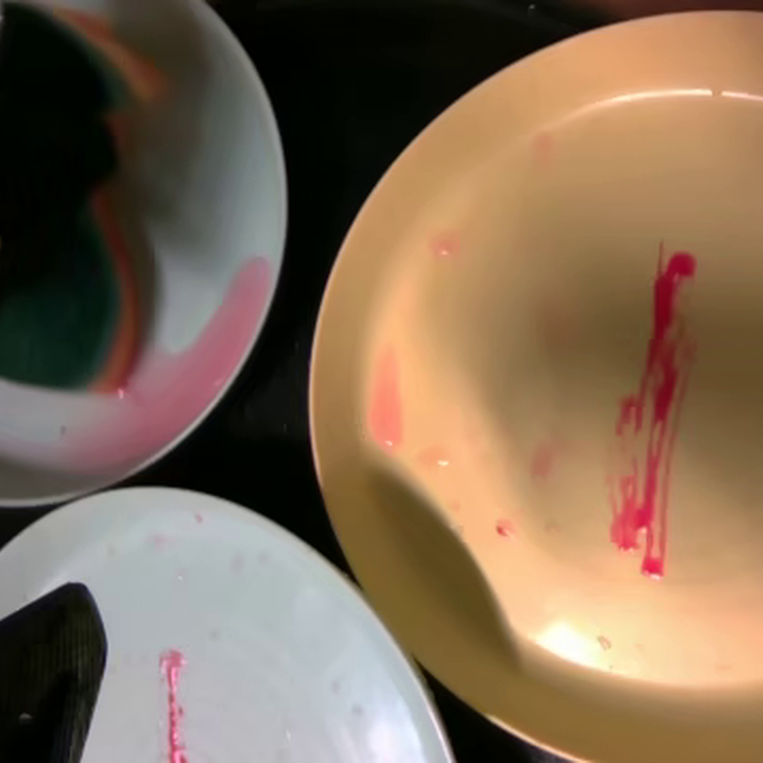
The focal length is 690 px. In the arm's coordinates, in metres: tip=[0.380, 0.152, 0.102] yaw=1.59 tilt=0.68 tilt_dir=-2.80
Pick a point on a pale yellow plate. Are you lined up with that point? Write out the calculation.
Pale yellow plate: at (753, 140)
Where the gripper would land, going straight down: (511, 577)
Error right in the picture ≈ 0.068 m
Error up in the picture ≈ 0.111 m
Picture right, in the arm's axes = (cos(yaw), sin(yaw)) = (cos(1.59), sin(1.59)) = (-0.019, 1.000)
Picture up, in the arm's axes = (-sin(yaw), cos(yaw)) = (-1.000, -0.019)
Move = error right * picture right + error up * picture up = 0.068 * (-0.019, 1.000) + 0.111 * (-1.000, -0.019) = (-0.112, 0.066) m
New position = tip + move = (0.380, 0.152) + (-0.112, 0.066) = (0.268, 0.218) m
Distance to move = sqrt((-0.112)^2 + 0.066^2) = 0.130 m
Lined up (within 0.02 m)? 0.130 >= 0.02, so no
